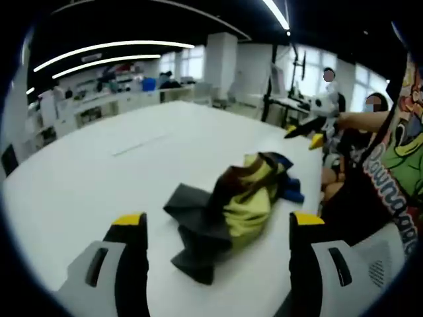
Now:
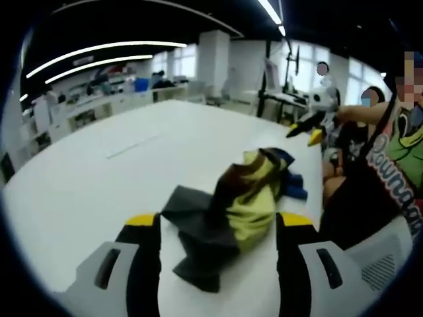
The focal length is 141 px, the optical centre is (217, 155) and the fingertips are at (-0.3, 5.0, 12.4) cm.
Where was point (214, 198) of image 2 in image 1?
[212, 196]
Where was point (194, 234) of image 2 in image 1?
[193, 229]
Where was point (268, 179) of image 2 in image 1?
[265, 182]
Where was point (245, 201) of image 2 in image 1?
[242, 201]
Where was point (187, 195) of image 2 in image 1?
[188, 192]
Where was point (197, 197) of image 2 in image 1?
[197, 194]
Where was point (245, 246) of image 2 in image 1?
[239, 243]
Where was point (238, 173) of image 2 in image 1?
[236, 174]
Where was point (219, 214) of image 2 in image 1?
[216, 211]
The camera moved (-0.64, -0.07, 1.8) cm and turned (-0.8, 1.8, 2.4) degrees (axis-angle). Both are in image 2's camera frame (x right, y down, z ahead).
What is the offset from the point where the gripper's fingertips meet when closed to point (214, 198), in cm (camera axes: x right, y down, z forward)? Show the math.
In image 1: (212, 196)
Lens distortion: small
With the camera's turn undone = (212, 196) rotated by (0.8, -1.8, -2.4) degrees = (209, 194)
Parallax in x = 209 - 214 = -5 px, too small to triangulate
Estimated depth ≈ 19.7 cm
Right of the camera ≈ -0.4 cm
Down from the camera ≈ 6.3 cm
Offset = (right, down, depth) - fingertips = (-0.4, 6.3, 19.7) - (-0.3, 5.0, 12.4) = (-0.1, 1.3, 7.3) cm
Between the fingers? no
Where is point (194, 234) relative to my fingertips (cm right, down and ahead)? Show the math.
In image 1: (193, 229)
Lens distortion: too large to triangulate
Estimated depth ≈ 15.7 cm
Right of the camera ≈ -2.9 cm
Down from the camera ≈ 10.2 cm
Offset = (right, down, depth) - fingertips = (-2.9, 10.2, 15.7) - (-0.3, 5.0, 12.4) = (-2.6, 5.2, 3.3) cm
Between the fingers? no
